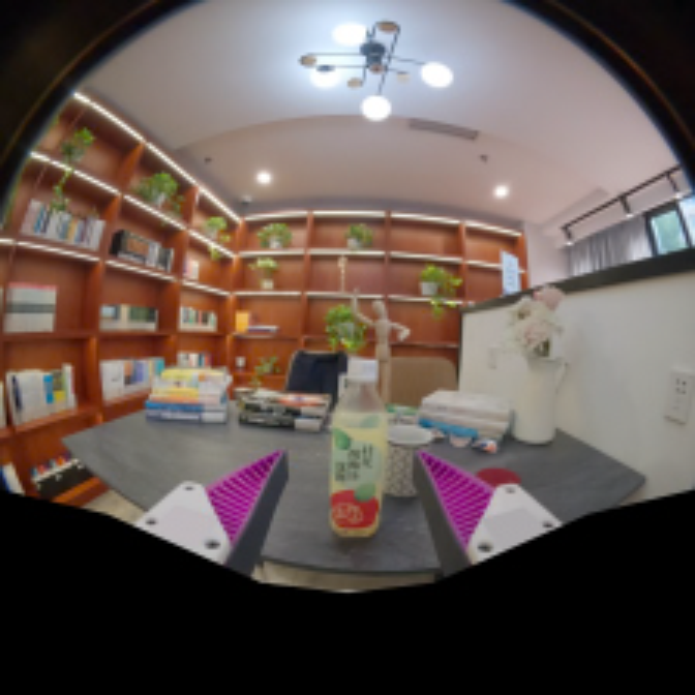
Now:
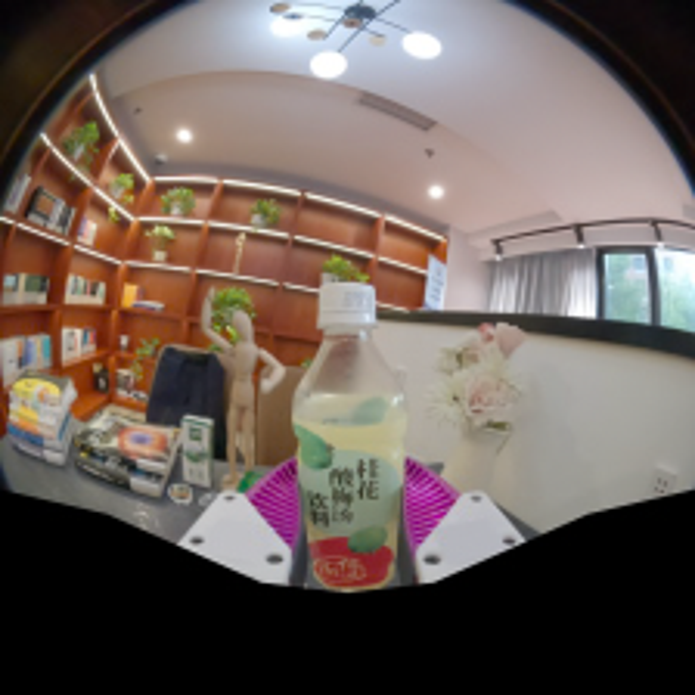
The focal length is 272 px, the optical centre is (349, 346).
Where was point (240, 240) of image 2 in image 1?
[342, 262]
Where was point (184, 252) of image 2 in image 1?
[291, 279]
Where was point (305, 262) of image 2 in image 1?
[404, 274]
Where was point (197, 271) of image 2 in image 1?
[306, 294]
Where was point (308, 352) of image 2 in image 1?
[417, 355]
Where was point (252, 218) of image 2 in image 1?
[348, 242]
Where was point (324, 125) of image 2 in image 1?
[389, 151]
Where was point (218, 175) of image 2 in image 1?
[307, 208]
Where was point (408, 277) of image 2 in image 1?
[494, 275]
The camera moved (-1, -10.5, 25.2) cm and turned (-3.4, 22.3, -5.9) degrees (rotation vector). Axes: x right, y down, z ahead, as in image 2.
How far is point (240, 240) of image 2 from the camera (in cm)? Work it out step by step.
Match in image 1: (342, 262)
Lens distortion: too large to triangulate
Estimated depth: about 220.4 cm
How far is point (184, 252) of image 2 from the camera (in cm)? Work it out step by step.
Match in image 1: (291, 279)
Lens distortion: too large to triangulate
Estimated depth: about 210.3 cm
